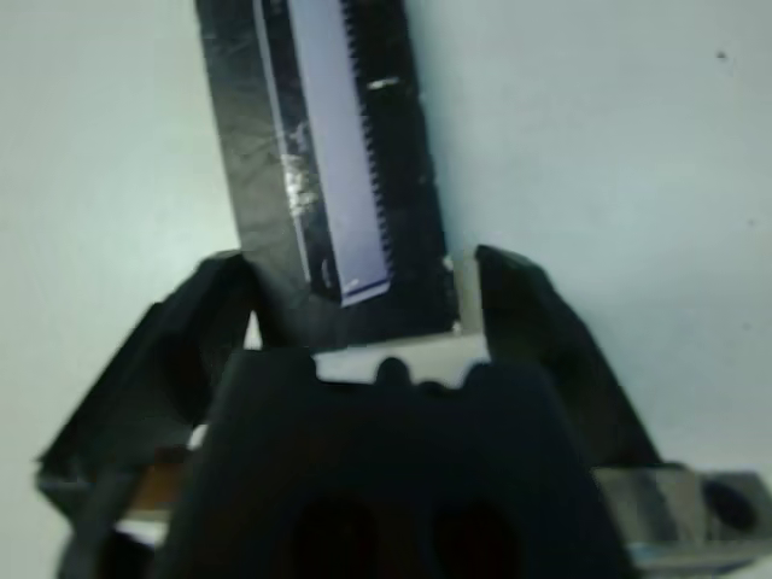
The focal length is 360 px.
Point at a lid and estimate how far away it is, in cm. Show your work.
Position in the image: (339, 158)
Endpoints: (228, 182), (428, 148)
Apparent span = sqrt((428 - 228)^2 + (182 - 148)^2) = 203 px
True span ≈ 5.4 cm
Distance from the camera = focal length * true span / apparent span = 360 * 5.4 / 203 = 9.6 cm
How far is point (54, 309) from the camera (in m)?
0.119
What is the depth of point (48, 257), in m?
0.119
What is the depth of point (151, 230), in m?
0.117
